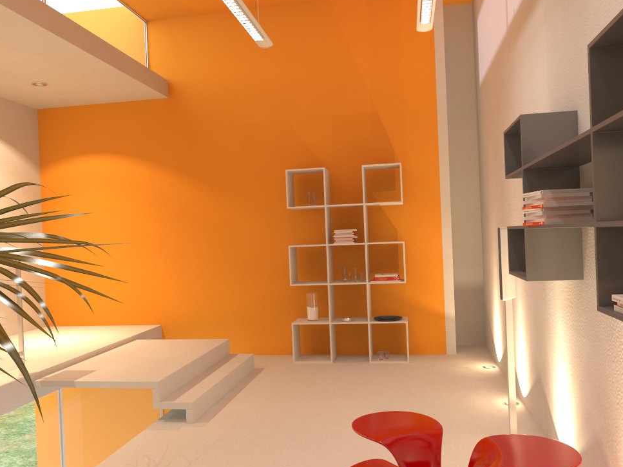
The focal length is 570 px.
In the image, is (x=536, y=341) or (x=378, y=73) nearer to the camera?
(x=536, y=341)

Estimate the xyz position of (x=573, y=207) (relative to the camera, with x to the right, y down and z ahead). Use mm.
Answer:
(1076, -106, 2362)

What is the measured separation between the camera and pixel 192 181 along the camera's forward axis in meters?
6.49

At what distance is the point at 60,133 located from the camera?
6.75m

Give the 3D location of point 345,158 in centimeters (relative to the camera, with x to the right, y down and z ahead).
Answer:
(36, -82, 619)

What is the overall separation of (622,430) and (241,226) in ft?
15.4

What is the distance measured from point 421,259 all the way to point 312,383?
1869 millimetres

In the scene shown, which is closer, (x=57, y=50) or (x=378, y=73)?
(x=57, y=50)

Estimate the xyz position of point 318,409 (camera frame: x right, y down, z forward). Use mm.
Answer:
(53, 1327, 4300)

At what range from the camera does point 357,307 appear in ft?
20.3

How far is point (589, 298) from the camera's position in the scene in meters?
2.59

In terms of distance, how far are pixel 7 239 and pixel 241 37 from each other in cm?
487

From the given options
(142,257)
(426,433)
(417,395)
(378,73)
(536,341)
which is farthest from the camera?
(142,257)

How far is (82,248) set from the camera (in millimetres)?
6714

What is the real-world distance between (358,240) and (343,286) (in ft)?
1.71

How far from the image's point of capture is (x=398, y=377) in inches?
203

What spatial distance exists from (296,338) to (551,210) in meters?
4.04

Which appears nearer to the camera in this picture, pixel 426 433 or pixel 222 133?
pixel 426 433

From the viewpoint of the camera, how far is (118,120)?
6632 mm

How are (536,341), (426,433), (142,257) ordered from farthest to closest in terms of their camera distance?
(142,257)
(536,341)
(426,433)

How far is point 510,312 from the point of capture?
3.51 metres

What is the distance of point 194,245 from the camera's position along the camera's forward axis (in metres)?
6.48

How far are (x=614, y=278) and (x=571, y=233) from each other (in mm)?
1054
